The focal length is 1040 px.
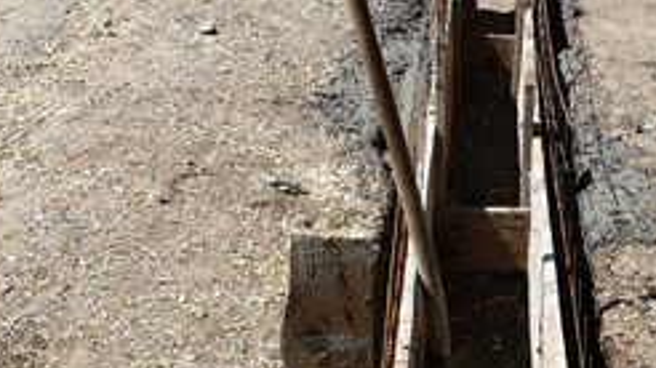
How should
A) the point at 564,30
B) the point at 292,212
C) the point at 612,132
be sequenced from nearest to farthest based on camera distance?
the point at 292,212 < the point at 612,132 < the point at 564,30

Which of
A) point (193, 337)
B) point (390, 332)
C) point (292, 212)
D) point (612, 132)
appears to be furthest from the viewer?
point (612, 132)

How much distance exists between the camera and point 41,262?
6.04 meters

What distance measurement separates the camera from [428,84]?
6.96 metres

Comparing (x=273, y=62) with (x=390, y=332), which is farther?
(x=273, y=62)

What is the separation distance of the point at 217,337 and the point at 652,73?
4.93 meters

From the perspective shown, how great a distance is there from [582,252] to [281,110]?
2.57 m

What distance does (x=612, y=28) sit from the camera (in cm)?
973

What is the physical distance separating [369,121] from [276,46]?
1.49 m

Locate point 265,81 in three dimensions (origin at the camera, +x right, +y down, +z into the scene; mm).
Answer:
(-450, -764, 8131)

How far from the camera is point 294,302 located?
8.94 ft

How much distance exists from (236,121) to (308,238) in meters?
4.96

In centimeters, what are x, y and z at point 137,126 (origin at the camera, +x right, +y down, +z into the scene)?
(-126, -38, 744)

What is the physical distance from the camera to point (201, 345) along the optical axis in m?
5.34

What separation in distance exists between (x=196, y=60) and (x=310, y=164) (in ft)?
6.04

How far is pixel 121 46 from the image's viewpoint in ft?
28.5

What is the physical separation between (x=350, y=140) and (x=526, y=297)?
1.94 metres

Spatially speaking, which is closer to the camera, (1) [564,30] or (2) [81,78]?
(2) [81,78]

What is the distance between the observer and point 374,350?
280 centimetres

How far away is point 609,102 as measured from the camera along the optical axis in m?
8.14

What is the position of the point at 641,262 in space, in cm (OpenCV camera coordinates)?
(185, 46, 597)

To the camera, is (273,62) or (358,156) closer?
(358,156)

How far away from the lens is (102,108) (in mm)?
7680
